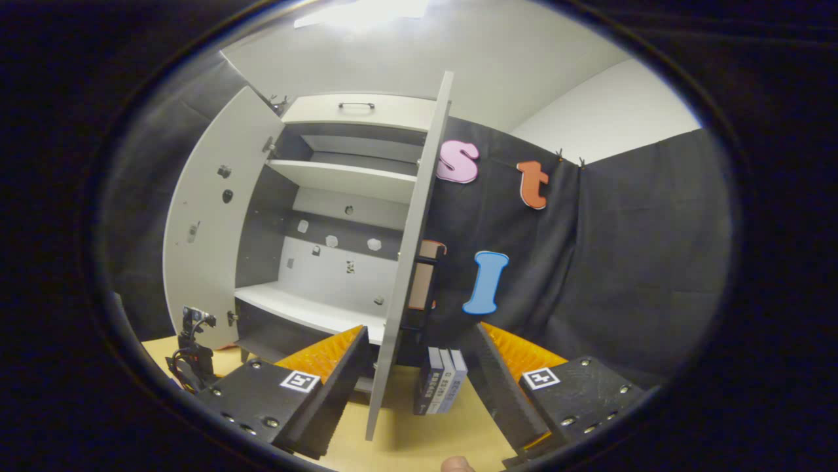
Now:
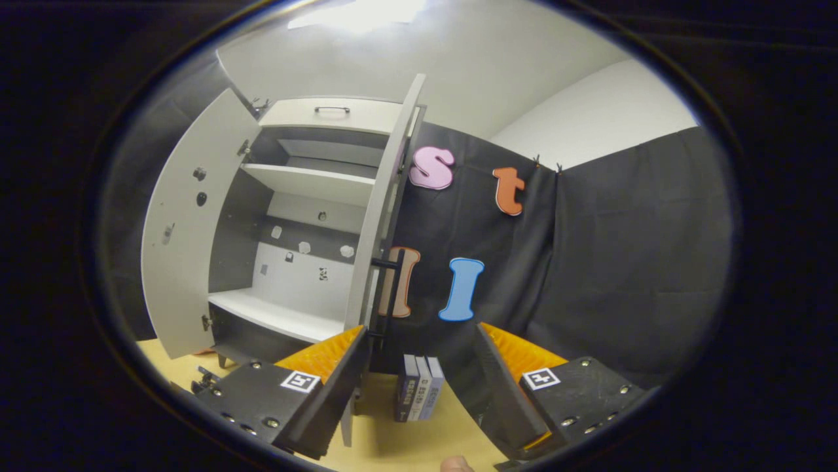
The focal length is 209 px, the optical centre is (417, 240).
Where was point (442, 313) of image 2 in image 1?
[466, 306]
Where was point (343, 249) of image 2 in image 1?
[370, 242]
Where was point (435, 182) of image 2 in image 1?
[461, 176]
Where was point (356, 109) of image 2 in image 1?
[381, 104]
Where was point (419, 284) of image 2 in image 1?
[445, 277]
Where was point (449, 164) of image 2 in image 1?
[474, 158]
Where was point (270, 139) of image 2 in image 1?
[293, 135]
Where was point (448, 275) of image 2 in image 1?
[473, 268]
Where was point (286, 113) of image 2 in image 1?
[309, 109]
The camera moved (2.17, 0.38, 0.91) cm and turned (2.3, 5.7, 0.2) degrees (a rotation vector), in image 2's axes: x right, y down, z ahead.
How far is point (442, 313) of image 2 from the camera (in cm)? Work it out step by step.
In image 1: (466, 306)
Lens distortion: too large to triangulate
Depth ≈ 84.7 cm
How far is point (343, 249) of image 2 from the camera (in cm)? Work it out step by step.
In image 1: (370, 242)
Lens distortion: small
Corrected for the turn = (370, 242) rotated by (-2.3, -5.7, -0.2) degrees = (348, 251)
Parallax in x = 348 − 343 = 5 px, too small to triangulate
Depth ≈ 67.2 cm
